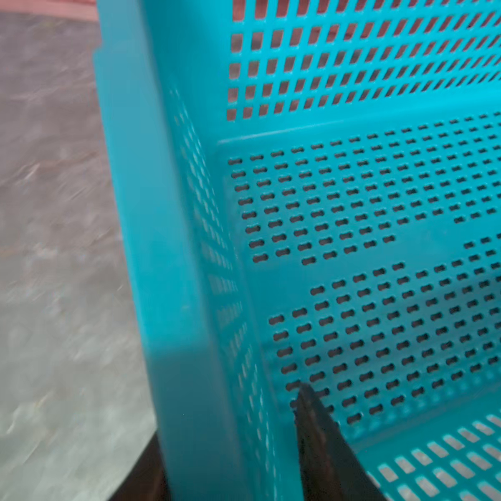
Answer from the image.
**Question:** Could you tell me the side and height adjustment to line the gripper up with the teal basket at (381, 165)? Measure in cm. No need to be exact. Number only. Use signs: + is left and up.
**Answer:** (-10, 5)

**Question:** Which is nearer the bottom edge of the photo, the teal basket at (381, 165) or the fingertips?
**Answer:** the fingertips

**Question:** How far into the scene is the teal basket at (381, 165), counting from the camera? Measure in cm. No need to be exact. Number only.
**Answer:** 19

